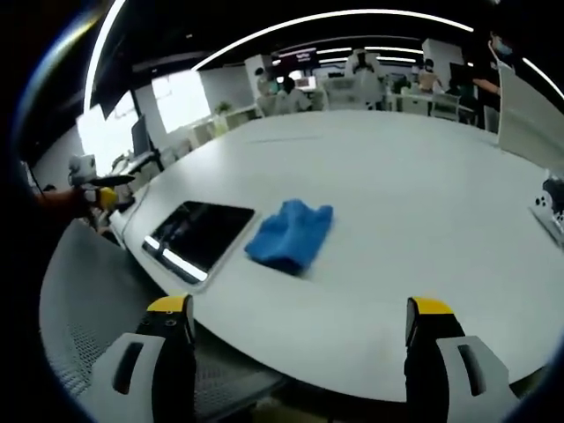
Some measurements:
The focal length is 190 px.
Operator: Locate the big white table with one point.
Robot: [396, 212]
